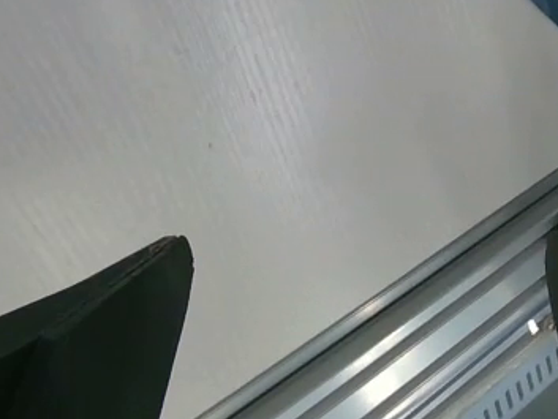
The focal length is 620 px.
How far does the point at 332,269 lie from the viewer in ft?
1.12

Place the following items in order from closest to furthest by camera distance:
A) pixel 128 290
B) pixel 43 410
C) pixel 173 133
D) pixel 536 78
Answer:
pixel 43 410
pixel 128 290
pixel 173 133
pixel 536 78

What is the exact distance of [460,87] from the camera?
1.143 ft

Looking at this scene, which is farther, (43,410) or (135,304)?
(135,304)

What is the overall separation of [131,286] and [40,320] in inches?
0.88

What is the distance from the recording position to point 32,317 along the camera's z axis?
0.331 ft

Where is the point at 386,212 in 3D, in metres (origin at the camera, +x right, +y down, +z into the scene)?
(0.061, 0.002, 0.348)

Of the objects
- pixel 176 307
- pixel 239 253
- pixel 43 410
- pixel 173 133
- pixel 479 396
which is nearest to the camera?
pixel 43 410

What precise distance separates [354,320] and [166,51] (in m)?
0.18

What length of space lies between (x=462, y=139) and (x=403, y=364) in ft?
0.47

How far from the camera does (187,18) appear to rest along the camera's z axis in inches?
10.79

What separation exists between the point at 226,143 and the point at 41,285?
100 millimetres

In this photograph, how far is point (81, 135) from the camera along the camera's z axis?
0.884 feet

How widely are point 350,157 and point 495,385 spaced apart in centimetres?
21.0

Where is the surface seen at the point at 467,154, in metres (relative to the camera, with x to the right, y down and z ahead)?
(0.114, -0.033, 0.363)

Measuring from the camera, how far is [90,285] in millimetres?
114

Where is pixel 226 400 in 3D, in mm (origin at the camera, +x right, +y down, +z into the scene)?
(-26, 99, 335)

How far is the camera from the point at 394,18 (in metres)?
0.32

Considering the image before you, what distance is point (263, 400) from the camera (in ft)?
1.14

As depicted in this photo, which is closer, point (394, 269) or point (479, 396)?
point (394, 269)

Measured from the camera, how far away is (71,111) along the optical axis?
0.27 meters

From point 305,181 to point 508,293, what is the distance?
0.18 m

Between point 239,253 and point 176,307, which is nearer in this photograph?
point 176,307
